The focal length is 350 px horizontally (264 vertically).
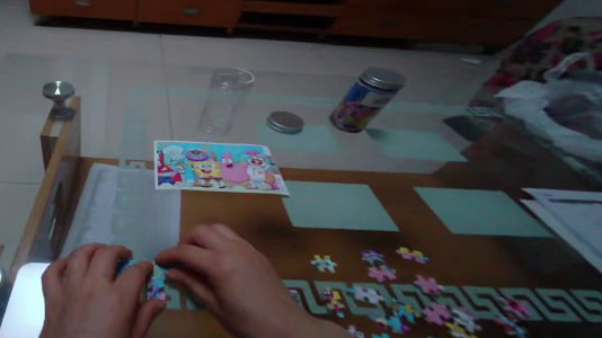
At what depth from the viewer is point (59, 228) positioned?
23.13 inches

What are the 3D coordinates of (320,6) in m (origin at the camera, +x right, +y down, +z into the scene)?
(0.117, -0.952, 1.611)

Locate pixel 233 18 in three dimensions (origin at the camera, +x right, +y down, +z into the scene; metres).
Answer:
(-0.252, -0.883, 1.494)

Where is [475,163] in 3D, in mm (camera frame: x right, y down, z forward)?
(323, -30, 931)

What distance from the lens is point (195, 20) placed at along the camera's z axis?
1432mm

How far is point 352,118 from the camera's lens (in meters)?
0.583

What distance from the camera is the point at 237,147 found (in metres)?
0.484

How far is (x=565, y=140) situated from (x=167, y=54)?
1.240 metres

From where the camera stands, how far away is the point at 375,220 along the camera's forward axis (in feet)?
1.601

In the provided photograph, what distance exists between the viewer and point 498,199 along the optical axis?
60.4cm

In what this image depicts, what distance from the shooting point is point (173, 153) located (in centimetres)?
43.8

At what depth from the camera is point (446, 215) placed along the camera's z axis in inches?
21.10

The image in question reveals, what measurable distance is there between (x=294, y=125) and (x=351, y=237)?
424 millimetres

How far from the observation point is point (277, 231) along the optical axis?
0.831 meters
